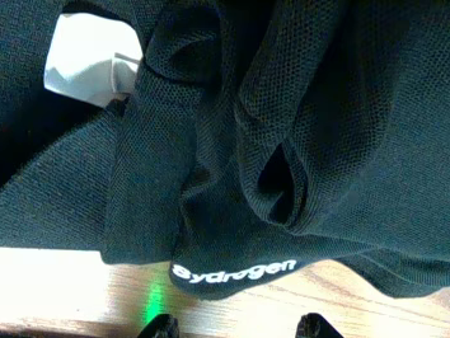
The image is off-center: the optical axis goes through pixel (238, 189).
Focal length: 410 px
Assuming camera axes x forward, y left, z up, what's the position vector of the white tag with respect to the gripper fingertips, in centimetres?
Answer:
(2.8, 4.2, 7.4)
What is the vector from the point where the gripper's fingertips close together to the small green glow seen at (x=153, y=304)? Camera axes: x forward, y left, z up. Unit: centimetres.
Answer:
(17.0, 5.5, -4.1)
